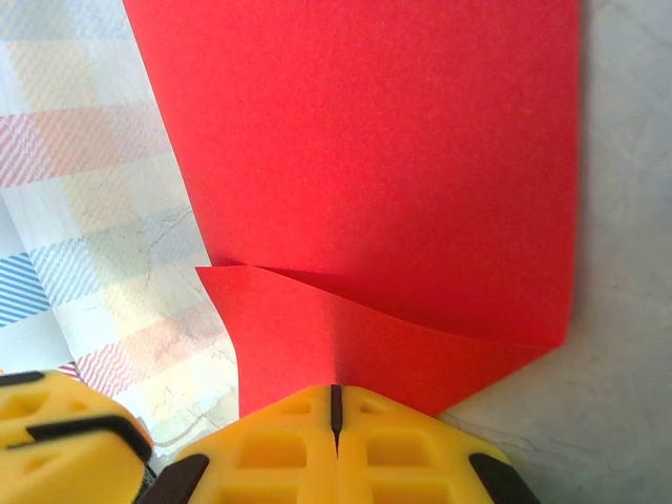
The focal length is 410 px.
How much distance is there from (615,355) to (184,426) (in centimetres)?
22.5

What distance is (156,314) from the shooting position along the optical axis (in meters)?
0.185

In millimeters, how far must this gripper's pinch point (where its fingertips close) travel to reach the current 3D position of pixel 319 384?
7

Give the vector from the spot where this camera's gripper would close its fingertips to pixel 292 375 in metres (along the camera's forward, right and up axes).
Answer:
(0.012, -0.011, 0.004)

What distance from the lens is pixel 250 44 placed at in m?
0.074

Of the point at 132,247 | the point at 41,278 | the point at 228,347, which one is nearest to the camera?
the point at 228,347

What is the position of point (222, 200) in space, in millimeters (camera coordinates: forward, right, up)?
(101, -27, 13)

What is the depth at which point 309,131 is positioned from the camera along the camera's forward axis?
0.071 metres

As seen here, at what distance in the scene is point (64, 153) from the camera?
0.672ft

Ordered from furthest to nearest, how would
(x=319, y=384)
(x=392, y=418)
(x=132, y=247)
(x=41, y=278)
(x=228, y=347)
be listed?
(x=41, y=278), (x=132, y=247), (x=228, y=347), (x=319, y=384), (x=392, y=418)

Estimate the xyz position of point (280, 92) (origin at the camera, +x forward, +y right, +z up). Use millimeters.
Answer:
(73, -9, 29)

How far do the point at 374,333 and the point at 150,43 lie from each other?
8.7 cm

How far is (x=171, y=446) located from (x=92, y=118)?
211 mm

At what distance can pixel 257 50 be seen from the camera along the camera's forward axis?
74 mm

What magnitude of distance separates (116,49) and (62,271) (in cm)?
29.5

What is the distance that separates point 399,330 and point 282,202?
0.113ft

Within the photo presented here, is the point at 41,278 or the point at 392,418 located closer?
the point at 392,418

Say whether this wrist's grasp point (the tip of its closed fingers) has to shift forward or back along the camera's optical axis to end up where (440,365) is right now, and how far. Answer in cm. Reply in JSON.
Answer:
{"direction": "back", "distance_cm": 2.5}

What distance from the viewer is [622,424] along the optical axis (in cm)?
5.1

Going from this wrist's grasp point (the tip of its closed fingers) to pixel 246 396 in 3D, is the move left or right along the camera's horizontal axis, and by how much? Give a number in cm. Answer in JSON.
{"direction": "left", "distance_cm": 2.9}

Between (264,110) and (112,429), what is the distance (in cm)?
8.0

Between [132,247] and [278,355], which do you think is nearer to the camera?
[278,355]

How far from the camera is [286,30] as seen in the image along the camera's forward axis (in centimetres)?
6.7

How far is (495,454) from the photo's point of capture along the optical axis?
62 millimetres

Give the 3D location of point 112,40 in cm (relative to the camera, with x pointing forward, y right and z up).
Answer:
(11.8, -6.3, 6.2)

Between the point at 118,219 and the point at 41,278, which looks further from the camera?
the point at 41,278

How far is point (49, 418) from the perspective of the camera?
0.095 metres
